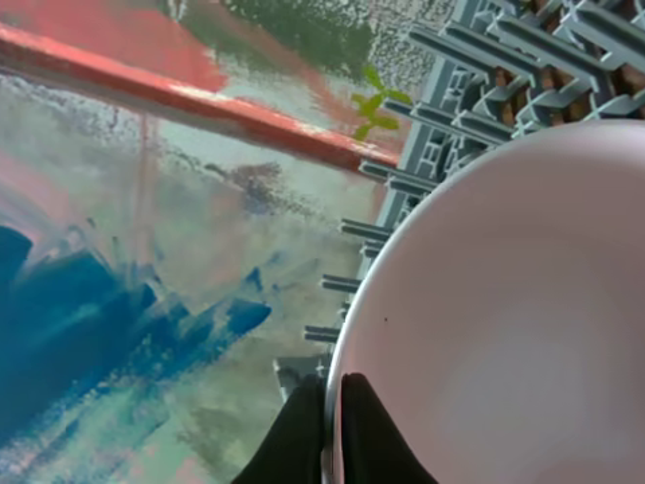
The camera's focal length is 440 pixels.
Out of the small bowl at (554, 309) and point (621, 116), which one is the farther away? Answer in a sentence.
Depth comparison of the small bowl at (554, 309) and point (621, 116): the farther is point (621, 116).
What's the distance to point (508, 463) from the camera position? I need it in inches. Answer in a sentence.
The range from the camera to point (508, 463) is 5 inches.
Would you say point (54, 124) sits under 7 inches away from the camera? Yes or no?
No.
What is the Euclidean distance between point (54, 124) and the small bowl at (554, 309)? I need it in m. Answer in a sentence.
Point (54, 124) and the small bowl at (554, 309) sit about 0.44 metres from each other.
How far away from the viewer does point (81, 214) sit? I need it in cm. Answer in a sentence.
Seen from the camera, point (81, 214) lies at a depth of 44 centimetres.
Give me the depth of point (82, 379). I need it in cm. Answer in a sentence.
From the viewpoint of this photo, point (82, 379) is 52 centimetres away.
